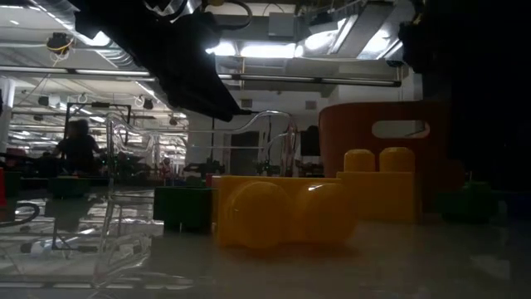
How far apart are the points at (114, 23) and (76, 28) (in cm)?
4.8
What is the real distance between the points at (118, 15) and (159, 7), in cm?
5.8
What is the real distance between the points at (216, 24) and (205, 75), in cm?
7.6
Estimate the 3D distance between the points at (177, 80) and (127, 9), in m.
0.094
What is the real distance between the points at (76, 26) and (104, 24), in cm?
3.3
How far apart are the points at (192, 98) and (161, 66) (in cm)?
6.7
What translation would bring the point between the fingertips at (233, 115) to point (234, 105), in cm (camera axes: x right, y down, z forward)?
0.4, -1.0, -2.5
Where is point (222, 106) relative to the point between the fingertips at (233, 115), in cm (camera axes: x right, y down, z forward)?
-1.0, -0.6, -3.3
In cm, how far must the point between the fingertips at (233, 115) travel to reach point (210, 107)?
4.0
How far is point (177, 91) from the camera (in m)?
0.384
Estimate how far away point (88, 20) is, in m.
0.322
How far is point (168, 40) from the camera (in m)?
0.267
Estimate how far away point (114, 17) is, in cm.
31.5
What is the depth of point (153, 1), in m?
0.339
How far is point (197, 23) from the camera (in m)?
0.276
